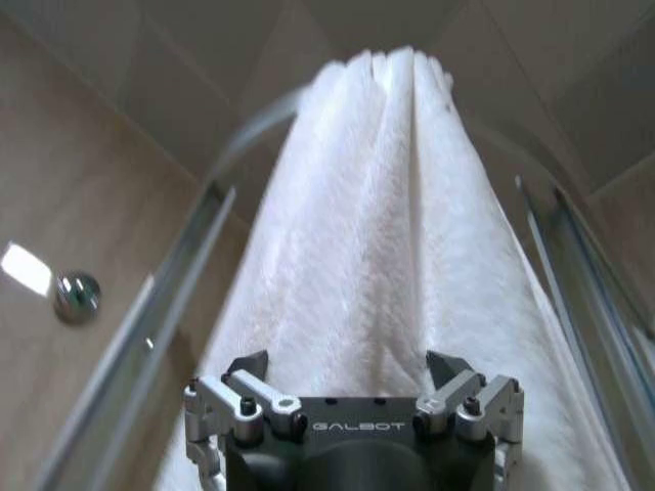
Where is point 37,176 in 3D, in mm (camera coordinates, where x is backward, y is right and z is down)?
(-847, -751, -142)

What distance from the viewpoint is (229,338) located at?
237 millimetres

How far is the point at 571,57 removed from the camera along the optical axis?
809mm

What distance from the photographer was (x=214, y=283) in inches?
42.35

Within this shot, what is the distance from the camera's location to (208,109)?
1019 millimetres

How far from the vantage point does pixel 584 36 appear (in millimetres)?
782

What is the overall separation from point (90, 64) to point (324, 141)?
3.374 feet

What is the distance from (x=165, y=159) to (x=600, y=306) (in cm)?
118.2

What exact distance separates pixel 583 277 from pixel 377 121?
382mm

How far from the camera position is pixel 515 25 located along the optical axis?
79.0 centimetres

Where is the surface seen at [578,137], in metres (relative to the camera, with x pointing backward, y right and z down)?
(-0.905, 0.682, -0.232)

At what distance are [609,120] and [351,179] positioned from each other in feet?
3.096

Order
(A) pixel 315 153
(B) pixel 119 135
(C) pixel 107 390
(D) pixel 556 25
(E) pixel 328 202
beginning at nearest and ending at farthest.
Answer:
(E) pixel 328 202, (A) pixel 315 153, (C) pixel 107 390, (D) pixel 556 25, (B) pixel 119 135

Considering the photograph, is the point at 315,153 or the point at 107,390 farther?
the point at 107,390

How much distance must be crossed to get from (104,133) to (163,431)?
27.40 inches

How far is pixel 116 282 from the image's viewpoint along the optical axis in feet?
2.862

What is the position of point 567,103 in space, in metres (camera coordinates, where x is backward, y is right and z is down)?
(-0.863, 0.622, -0.288)

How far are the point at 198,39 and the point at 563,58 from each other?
0.948m

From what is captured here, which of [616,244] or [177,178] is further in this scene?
[177,178]

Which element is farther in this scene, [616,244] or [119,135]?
[119,135]

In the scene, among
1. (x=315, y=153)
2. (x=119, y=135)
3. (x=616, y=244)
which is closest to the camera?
(x=315, y=153)

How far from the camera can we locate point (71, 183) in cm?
89.6

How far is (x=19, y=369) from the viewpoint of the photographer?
2.235 feet
